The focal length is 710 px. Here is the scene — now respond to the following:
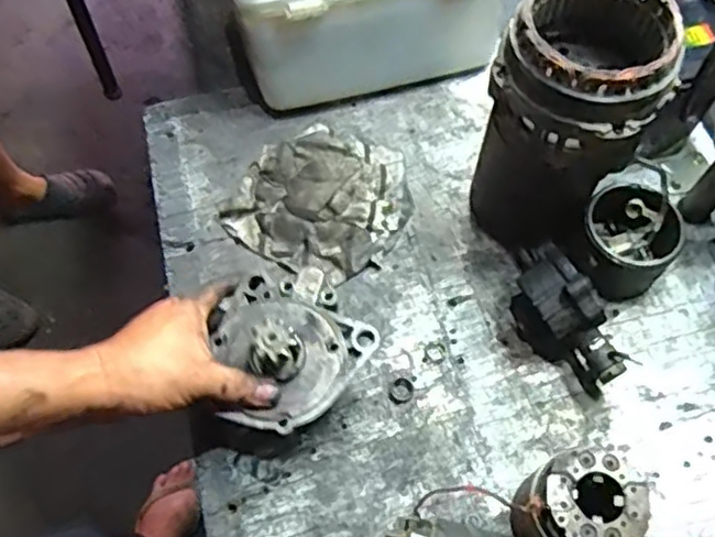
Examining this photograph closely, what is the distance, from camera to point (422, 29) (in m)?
0.710

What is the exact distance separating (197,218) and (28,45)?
1416 millimetres

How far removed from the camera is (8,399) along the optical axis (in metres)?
0.458

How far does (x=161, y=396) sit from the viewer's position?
1.672 ft

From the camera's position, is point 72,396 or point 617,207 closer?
point 72,396

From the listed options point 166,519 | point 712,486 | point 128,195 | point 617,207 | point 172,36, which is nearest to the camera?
point 712,486

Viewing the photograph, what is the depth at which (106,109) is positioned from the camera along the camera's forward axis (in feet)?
5.767

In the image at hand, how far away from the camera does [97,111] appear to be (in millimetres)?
1761

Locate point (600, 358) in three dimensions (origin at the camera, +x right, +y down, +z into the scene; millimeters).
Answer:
(202, 75, 590)

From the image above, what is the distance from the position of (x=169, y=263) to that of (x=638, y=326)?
446 millimetres

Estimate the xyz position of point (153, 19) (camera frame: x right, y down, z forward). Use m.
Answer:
(-0.549, -0.671, 1.930)

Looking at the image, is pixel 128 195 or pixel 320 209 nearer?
pixel 320 209

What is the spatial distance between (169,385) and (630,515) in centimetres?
33.0

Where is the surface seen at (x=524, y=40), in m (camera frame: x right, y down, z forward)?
(0.121, -0.165, 0.518)

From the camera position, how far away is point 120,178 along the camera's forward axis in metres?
1.761

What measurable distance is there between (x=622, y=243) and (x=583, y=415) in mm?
166

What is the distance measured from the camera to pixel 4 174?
4.773 feet

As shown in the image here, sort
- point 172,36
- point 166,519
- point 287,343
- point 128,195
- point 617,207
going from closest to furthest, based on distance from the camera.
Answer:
point 287,343
point 617,207
point 166,519
point 128,195
point 172,36

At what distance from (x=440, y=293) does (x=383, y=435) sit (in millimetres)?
146

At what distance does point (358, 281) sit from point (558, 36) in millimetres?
277

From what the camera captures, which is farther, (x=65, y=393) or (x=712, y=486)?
(x=712, y=486)

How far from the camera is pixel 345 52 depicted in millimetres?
705

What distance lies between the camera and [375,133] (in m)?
0.758
